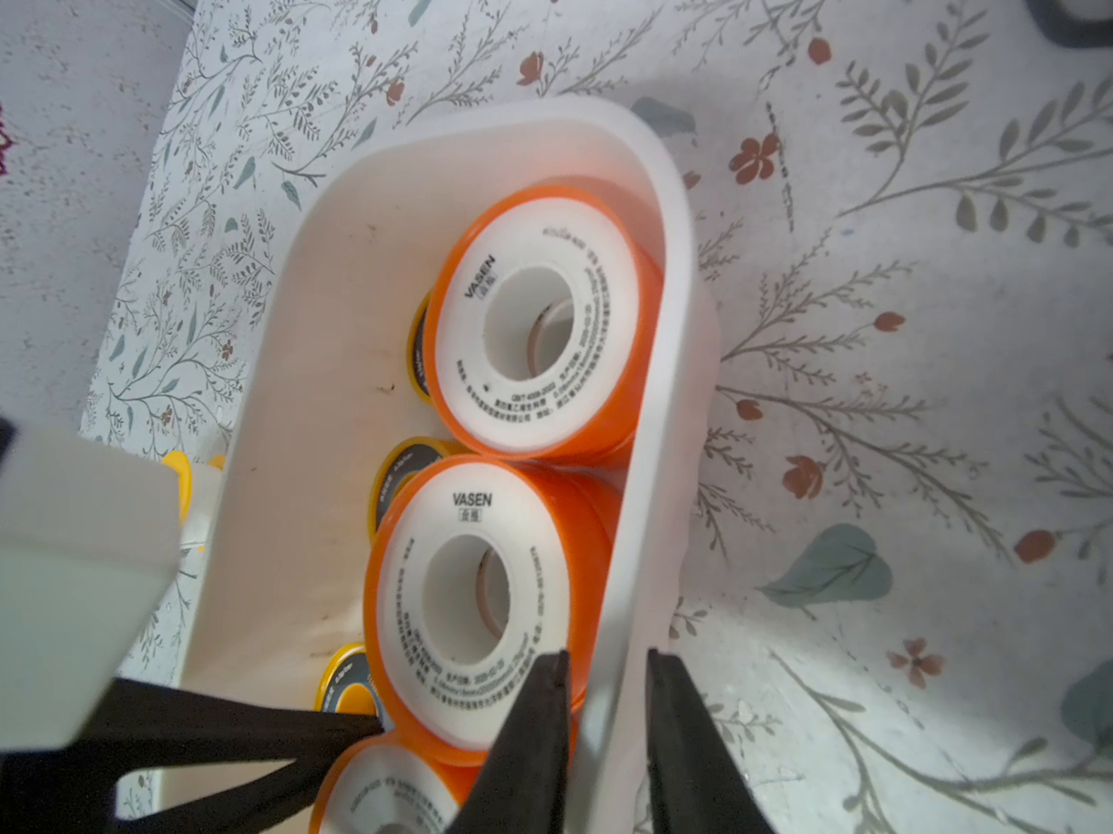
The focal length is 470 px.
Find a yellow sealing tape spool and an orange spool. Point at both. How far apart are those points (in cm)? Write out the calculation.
Yellow sealing tape spool: pixel (388, 478), depth ~ 19.7 cm
Orange spool: pixel (576, 398), depth ~ 12.0 cm
Gap across the image ~ 8.8 cm
Depth gap = 19.7 - 12.0 = 7.7 cm
Straight-line distance = sqrt(gap across the image**2 + depth gap**2) = sqrt(8.8**2 + 7.7**2) = 11.7 cm
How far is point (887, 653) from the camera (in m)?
0.122
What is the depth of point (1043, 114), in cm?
12.4
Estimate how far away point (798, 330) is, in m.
0.146
